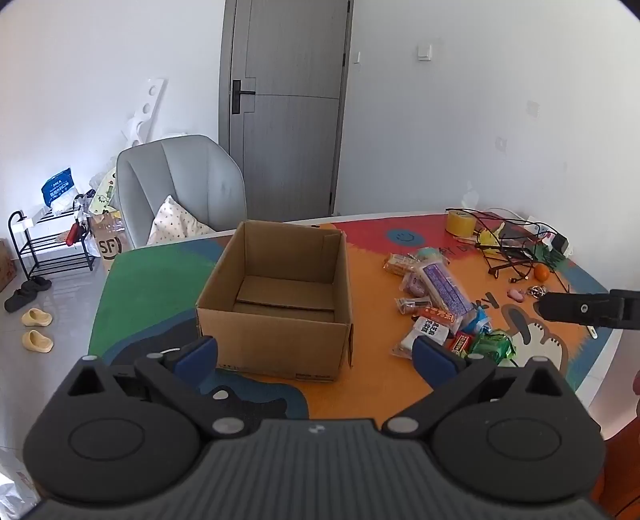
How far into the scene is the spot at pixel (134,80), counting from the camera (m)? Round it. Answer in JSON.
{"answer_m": 1.29}
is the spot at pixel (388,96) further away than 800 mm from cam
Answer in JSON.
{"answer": true}
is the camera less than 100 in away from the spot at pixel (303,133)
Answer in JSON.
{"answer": true}
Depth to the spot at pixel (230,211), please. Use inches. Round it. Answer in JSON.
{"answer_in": 40}
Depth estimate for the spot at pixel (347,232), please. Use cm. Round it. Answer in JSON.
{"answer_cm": 66}
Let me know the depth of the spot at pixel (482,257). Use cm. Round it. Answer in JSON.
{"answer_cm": 63}
